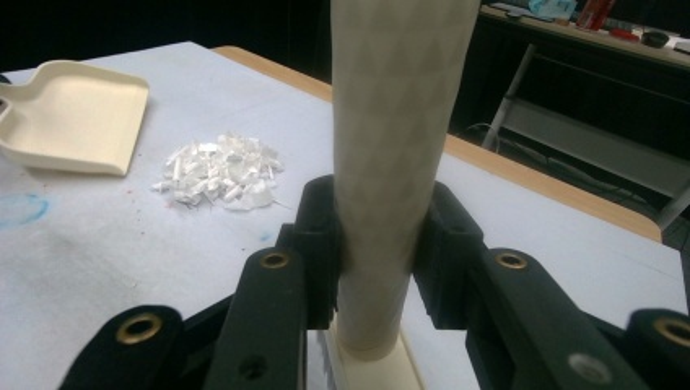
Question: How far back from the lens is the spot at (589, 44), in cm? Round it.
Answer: 92 centimeters, roughly.

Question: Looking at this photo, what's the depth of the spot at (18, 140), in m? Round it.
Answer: The depth is 0.33 meters.

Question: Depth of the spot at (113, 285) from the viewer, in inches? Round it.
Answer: 10 inches, roughly.

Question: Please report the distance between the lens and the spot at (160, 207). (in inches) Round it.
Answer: 12 inches, roughly.

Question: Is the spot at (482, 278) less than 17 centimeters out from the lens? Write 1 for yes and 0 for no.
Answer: 1

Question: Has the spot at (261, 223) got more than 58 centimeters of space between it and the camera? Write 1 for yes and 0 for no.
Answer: 0

